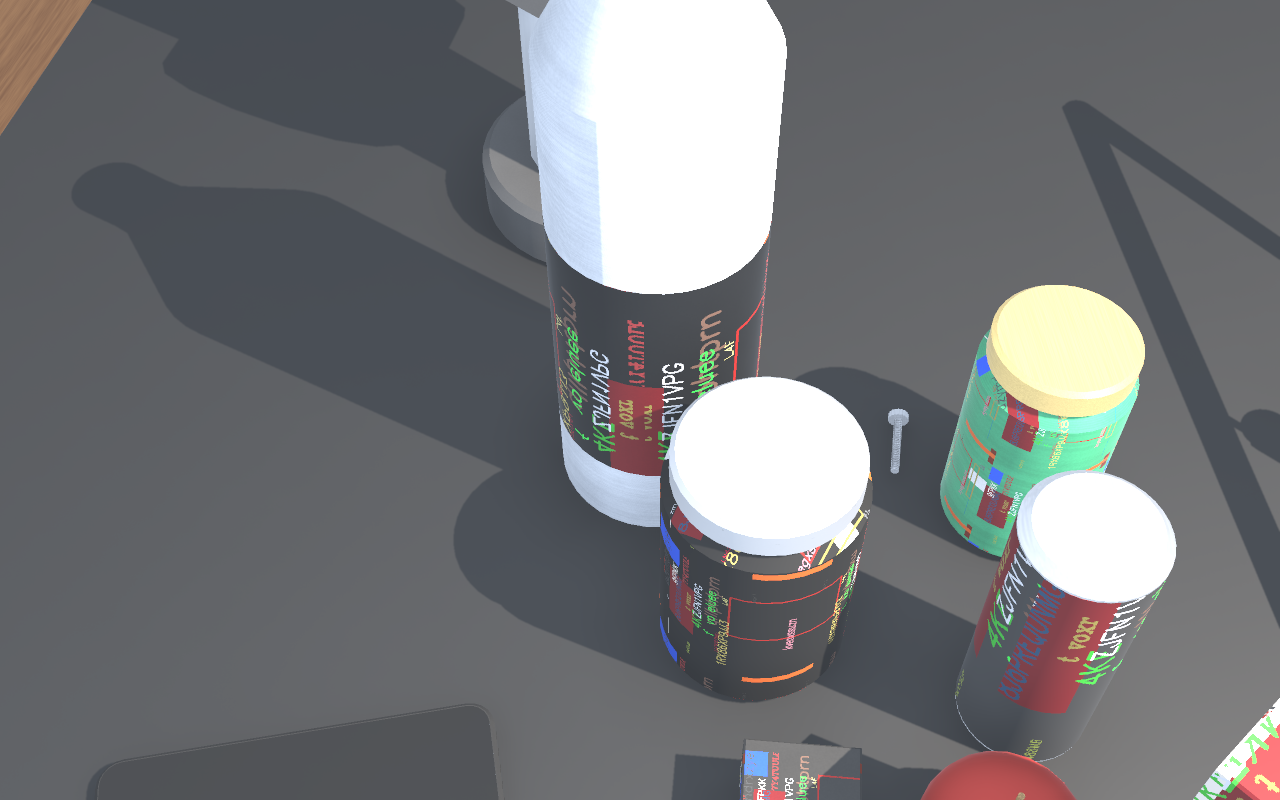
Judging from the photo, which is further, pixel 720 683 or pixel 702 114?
pixel 720 683

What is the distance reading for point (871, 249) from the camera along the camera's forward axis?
29.31 inches

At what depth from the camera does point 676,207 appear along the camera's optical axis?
19.00 inches

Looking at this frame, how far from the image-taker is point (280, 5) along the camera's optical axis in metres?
0.88

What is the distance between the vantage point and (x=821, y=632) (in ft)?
1.80

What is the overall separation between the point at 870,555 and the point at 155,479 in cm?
33.0

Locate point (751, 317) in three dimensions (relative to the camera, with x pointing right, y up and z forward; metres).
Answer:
(0.044, 0.032, 0.556)

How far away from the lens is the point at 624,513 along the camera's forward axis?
63.4 cm

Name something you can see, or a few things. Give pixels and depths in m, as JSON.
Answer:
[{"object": "jar", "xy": [761, 535], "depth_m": 0.489}]

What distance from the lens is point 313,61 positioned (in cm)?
84.5

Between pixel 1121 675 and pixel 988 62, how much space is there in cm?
40.2

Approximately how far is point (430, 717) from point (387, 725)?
17mm

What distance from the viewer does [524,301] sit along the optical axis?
28.48 inches

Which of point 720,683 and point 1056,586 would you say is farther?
point 720,683

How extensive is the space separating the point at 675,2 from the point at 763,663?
25.6 centimetres

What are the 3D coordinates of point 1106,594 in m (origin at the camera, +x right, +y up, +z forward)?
(0.153, -0.064, 0.464)

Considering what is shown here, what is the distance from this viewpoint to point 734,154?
47.4 centimetres

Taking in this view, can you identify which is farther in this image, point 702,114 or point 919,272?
point 919,272
